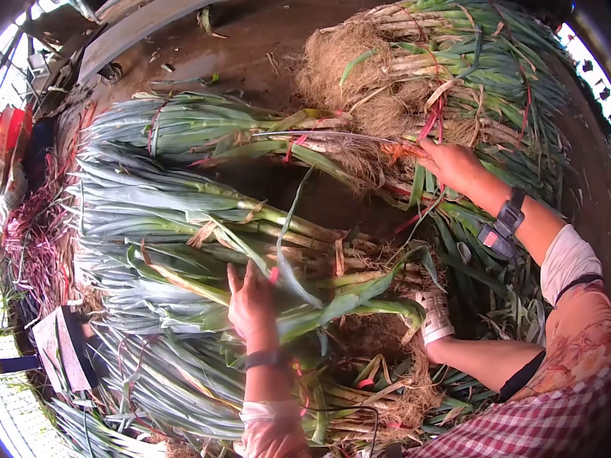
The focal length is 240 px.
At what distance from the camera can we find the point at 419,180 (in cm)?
53.7

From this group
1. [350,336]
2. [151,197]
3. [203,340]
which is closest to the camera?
[151,197]

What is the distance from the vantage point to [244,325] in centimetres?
35.8

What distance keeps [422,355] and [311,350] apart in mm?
292

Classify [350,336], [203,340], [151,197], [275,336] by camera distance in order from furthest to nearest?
[350,336]
[203,340]
[151,197]
[275,336]

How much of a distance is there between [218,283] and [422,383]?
0.535m

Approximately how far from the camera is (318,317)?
1.326 ft

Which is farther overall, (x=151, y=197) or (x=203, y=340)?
(x=203, y=340)

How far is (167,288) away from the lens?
41.2 centimetres

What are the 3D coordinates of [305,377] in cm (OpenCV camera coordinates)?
(0.1, 32.9, 44.9)

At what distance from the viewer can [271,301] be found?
37.7 cm

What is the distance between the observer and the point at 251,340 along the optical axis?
34.0cm

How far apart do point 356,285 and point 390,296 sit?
9.3cm

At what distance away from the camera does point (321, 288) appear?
40.1 cm

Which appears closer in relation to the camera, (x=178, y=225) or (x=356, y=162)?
(x=178, y=225)

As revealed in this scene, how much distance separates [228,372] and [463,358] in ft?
1.649

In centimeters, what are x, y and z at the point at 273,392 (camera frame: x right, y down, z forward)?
(-4.3, 22.9, 27.0)

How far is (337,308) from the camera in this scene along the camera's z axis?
38.7 cm

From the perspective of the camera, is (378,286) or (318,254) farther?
(318,254)

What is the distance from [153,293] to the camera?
16.62 inches

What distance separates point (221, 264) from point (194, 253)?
0.056 meters

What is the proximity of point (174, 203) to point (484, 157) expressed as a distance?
783 mm

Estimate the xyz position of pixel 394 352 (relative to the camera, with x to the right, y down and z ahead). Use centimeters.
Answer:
(23.5, 31.9, 52.2)
